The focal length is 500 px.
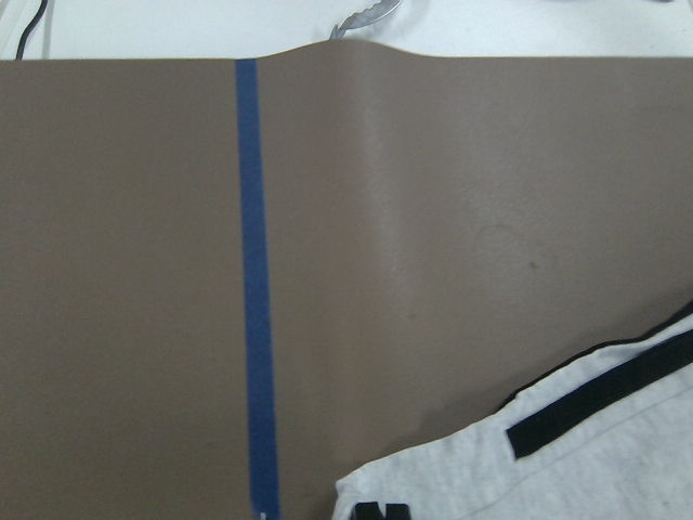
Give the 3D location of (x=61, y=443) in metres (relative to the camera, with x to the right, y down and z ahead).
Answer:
(-0.100, 0.064, 0.176)

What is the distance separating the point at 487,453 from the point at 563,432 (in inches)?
1.33

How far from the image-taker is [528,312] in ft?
0.709

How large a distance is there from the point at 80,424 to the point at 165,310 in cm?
4.9

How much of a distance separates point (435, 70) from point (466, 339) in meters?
0.140

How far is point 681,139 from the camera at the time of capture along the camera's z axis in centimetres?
26.3

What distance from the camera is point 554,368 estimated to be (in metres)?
0.208

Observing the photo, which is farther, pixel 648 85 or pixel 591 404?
pixel 648 85

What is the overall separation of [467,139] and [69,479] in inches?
8.56

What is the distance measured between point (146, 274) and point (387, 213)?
104 mm

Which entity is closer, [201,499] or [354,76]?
[201,499]

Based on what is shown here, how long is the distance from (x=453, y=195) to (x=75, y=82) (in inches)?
7.16

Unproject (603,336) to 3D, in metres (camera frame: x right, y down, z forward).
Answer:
(0.110, 0.032, 0.216)

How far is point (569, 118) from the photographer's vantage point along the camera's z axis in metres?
0.259

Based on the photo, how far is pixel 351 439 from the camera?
188 mm

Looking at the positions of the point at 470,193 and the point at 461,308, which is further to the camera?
the point at 470,193

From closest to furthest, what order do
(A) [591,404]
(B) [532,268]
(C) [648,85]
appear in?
(A) [591,404] < (B) [532,268] < (C) [648,85]

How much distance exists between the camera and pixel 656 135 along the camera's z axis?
261mm

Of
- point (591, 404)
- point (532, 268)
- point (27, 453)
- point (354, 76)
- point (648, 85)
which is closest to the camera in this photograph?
point (27, 453)

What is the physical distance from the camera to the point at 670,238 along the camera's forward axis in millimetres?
239

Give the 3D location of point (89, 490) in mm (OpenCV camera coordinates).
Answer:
(-88, 78, 172)

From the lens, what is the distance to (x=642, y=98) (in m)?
0.270

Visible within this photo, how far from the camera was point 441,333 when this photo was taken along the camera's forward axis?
0.681ft
